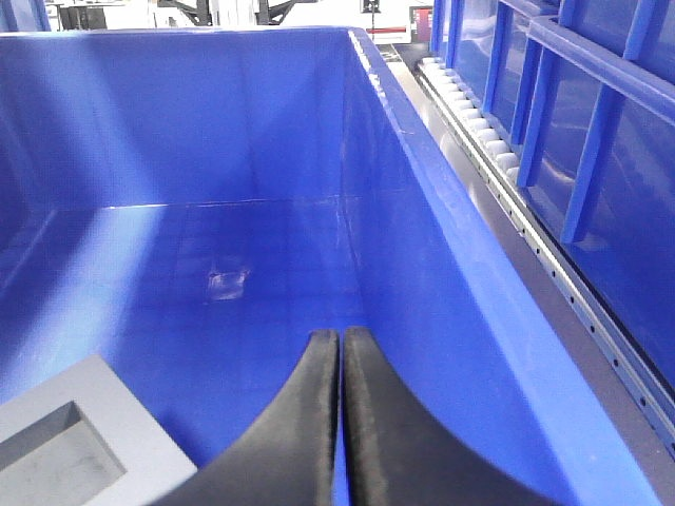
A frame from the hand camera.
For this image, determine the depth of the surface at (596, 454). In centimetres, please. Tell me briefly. The depth of the surface at (596, 454) is 11.9 cm.
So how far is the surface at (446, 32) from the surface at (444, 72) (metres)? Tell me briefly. Between the surface at (446, 32) and the surface at (444, 72), the distance is 0.064 m.
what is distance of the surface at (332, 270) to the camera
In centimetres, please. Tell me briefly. The range from the camera to the surface at (332, 270) is 44.9 cm.
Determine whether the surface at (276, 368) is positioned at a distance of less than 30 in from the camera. Yes.
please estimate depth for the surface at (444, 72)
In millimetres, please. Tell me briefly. The depth of the surface at (444, 72) is 861 mm.
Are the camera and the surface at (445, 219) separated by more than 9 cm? Yes.
